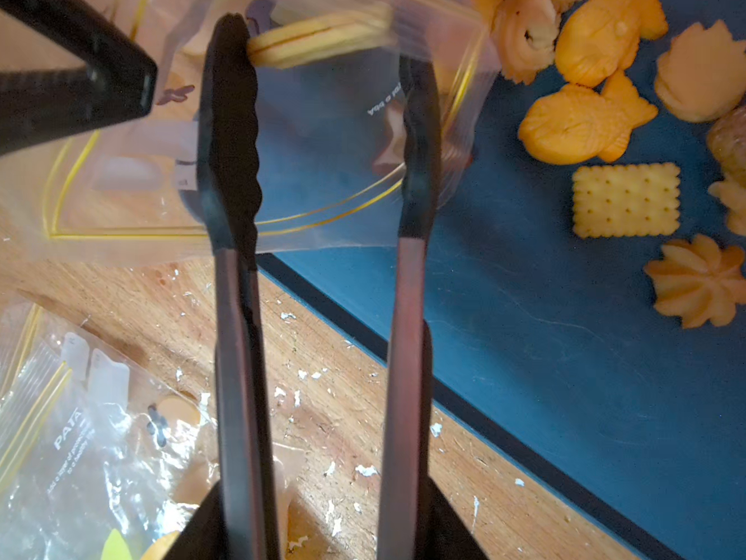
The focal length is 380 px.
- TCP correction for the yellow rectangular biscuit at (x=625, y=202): 0.148 m to the right, then 0.038 m up
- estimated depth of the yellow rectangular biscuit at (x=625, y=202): 0.187 m
